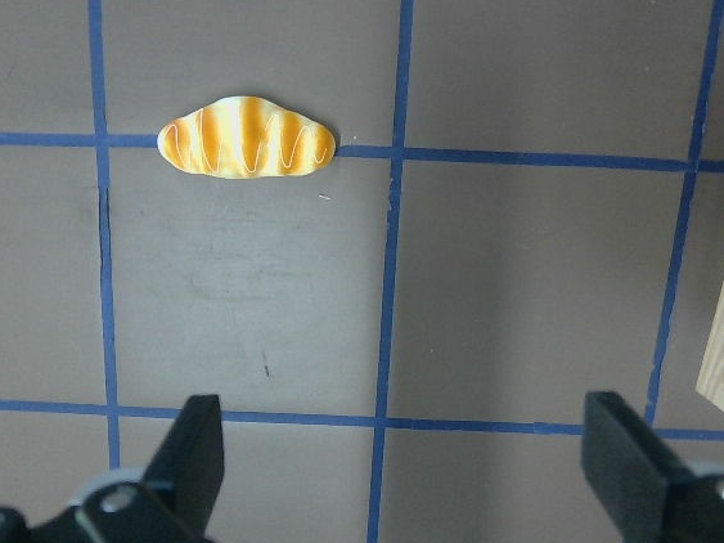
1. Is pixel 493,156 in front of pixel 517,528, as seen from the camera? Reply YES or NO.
YES
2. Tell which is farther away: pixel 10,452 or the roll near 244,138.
Pixel 10,452 sits farther back.
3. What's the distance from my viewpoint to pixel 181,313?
The camera is 51.7 centimetres from pixel 181,313.
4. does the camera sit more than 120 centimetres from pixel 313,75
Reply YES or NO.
NO
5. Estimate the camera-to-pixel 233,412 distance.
Its depth is about 54.0 centimetres.
